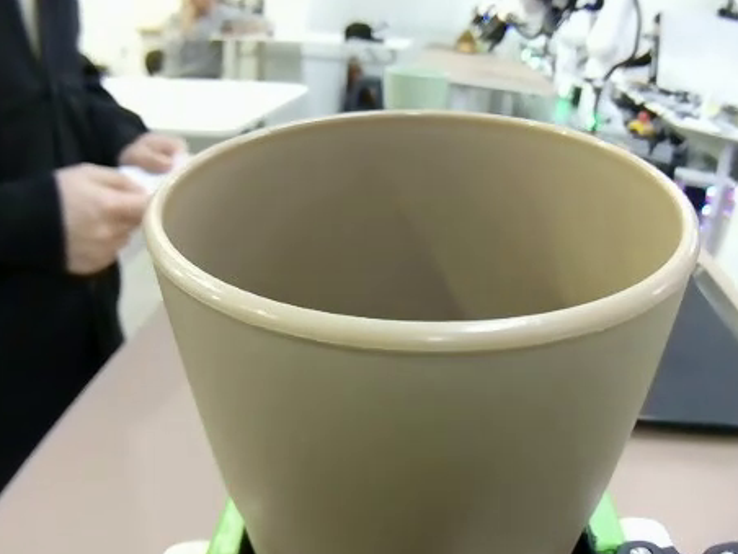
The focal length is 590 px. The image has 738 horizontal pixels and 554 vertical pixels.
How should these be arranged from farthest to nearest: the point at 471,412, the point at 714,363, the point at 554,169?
the point at 714,363 → the point at 554,169 → the point at 471,412

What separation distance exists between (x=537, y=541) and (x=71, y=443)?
1.116 feet

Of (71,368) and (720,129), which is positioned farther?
(720,129)

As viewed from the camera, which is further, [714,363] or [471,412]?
[714,363]

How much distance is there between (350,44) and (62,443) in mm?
3032

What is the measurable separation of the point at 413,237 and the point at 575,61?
2779mm

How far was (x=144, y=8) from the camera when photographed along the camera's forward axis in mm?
4078

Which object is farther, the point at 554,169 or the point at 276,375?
the point at 554,169

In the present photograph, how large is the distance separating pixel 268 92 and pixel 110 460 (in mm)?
1283

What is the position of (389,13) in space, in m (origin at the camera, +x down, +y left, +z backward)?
(-2.291, -0.176, -4.860)

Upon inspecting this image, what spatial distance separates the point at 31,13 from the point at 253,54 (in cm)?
352.2

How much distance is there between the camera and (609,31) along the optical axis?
6.611ft

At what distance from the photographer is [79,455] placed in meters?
0.33

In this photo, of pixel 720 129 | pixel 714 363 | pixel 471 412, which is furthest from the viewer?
pixel 720 129

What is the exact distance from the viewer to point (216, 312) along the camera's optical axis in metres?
0.06

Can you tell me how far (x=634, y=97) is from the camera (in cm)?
249.9

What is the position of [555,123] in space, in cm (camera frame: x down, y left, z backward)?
(-64.2, -78.1, -235.8)

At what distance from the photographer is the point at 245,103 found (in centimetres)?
134.8

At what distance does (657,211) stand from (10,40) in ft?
1.75

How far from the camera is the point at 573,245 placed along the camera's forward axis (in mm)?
112

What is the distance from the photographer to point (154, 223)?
78 mm

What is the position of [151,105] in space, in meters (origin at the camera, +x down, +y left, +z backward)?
(-0.401, 0.510, -1.295)

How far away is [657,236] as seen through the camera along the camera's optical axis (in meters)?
0.09
